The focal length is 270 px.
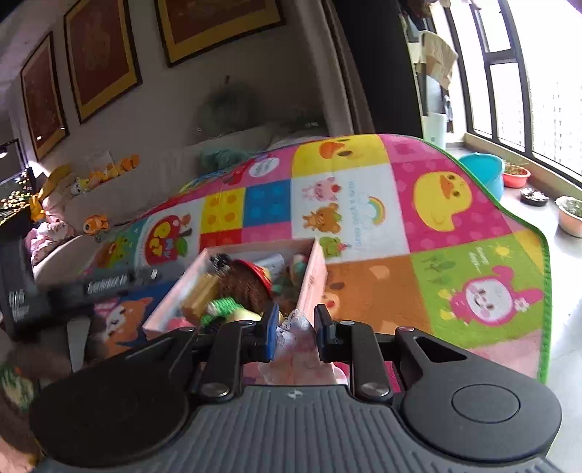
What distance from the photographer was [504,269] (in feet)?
1.017

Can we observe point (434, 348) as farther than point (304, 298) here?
No

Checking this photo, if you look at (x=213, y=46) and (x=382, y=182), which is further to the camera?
(x=213, y=46)

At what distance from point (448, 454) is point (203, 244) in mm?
551

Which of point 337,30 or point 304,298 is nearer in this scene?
point 304,298

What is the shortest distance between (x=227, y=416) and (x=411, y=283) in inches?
14.14

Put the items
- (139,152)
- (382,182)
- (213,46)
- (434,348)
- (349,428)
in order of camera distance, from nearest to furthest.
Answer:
(349,428) < (434,348) < (382,182) < (213,46) < (139,152)

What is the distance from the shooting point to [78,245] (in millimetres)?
1318

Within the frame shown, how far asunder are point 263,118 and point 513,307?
1.274 meters

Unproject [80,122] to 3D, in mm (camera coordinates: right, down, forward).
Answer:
(-1603, -921, 1387)

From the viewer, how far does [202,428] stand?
41 millimetres

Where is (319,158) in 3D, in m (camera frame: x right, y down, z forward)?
(0.051, -0.184, 0.552)

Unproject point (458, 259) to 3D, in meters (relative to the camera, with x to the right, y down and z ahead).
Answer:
(0.252, 0.021, 0.365)

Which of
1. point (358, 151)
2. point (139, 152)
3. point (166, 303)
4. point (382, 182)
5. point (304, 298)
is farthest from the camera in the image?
point (139, 152)

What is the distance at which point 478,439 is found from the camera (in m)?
0.033

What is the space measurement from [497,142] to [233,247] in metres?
3.211

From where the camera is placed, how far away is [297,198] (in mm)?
516

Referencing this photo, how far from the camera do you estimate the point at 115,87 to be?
1247 mm

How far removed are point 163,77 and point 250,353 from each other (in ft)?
5.525

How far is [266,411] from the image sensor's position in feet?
0.158

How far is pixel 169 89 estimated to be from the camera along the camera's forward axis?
124.3cm

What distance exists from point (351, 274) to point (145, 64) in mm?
1691

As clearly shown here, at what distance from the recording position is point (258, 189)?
0.552 m
